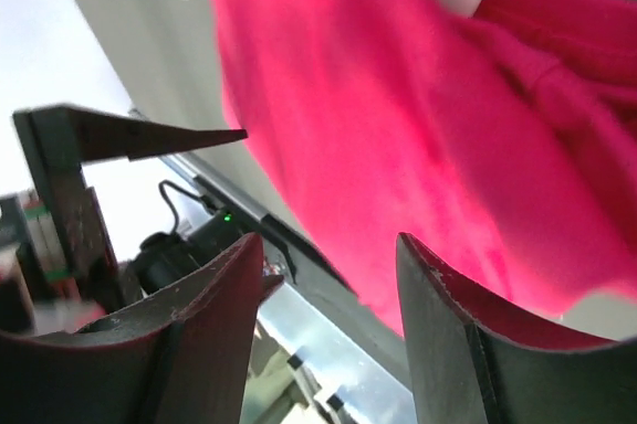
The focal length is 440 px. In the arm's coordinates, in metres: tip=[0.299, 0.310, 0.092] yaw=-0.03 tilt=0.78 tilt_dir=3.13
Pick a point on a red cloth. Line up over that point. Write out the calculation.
Red cloth: at (518, 134)
Spot straight below the gripper: (423, 160)
Gap right in the picture ≈ 0.029 m
Gap up in the picture ≈ 0.033 m
Picture right, in the arm's axes = (cos(yaw), sin(yaw)) = (cos(-0.03), sin(-0.03)) = (1.000, -0.030)
Picture up, in the arm's axes = (-sin(yaw), cos(yaw)) = (0.030, 1.000)
Move = gap right · picture right + gap up · picture up = 0.029 · (1.000, -0.030) + 0.033 · (0.030, 1.000) = (0.030, 0.032) m
Goal = tip + move = (0.299, 0.310) + (0.030, 0.032) = (0.329, 0.342) m
Length of the move = √(0.030² + 0.032²) = 0.044 m
Lined up already (within 0.02 m)? 0.044 ≥ 0.02, so no
